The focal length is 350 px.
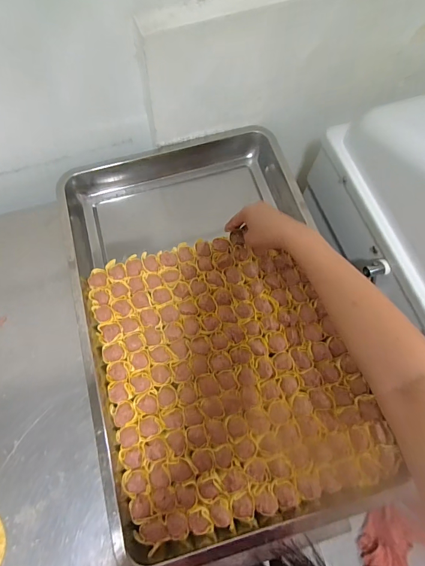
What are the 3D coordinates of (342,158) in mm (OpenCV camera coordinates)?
(207, -200, 566)

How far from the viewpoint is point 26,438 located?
48.2 cm

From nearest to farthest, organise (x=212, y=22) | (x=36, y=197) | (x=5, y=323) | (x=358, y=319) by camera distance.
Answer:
(x=358, y=319) < (x=212, y=22) < (x=5, y=323) < (x=36, y=197)

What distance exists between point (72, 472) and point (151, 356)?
0.617 ft

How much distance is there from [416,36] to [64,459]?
0.833 metres

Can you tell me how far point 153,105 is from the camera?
0.511 m

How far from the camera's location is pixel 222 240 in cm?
56.0

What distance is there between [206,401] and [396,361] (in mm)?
252

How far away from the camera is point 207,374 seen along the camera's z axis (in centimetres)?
49.6

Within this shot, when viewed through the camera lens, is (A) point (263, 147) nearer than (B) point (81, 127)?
No

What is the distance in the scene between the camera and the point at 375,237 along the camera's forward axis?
0.544 metres

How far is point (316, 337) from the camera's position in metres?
0.517

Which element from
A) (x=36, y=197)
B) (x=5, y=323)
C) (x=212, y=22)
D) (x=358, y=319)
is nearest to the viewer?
(x=358, y=319)

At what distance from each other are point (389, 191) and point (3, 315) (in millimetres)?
622

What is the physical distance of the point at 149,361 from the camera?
497 millimetres

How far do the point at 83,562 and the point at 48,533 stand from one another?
58mm

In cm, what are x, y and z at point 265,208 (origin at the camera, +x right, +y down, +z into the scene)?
(7.0, -10.2, 47.6)

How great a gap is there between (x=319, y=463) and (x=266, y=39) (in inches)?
22.51

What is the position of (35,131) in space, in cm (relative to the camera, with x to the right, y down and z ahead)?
(-28.0, -24.0, 52.1)

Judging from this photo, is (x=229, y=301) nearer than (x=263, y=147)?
Yes

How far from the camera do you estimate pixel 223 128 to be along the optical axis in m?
0.602

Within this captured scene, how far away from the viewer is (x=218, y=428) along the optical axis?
47.3cm
